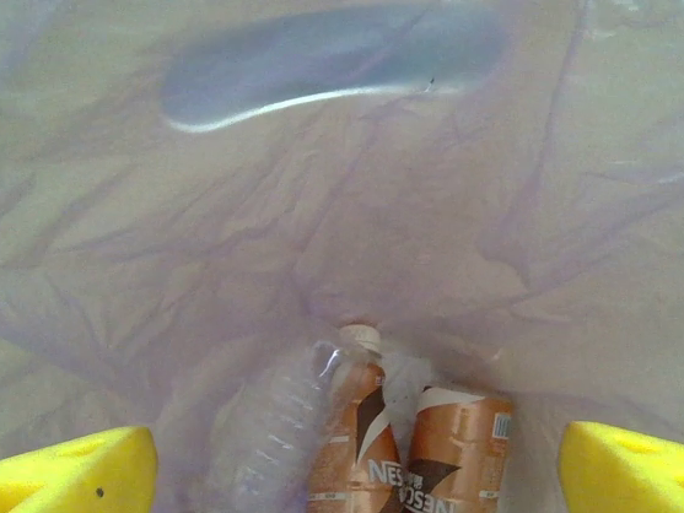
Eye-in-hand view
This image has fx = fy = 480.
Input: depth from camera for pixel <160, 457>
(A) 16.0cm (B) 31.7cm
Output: (B)
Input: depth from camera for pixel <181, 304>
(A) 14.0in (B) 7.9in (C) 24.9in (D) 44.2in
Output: (A)
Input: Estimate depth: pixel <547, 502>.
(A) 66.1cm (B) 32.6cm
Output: (B)
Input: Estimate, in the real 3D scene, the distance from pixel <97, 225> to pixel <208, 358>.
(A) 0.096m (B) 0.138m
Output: (B)
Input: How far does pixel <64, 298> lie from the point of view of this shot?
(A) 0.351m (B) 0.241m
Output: (A)
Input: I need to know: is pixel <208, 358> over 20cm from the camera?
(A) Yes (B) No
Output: (A)
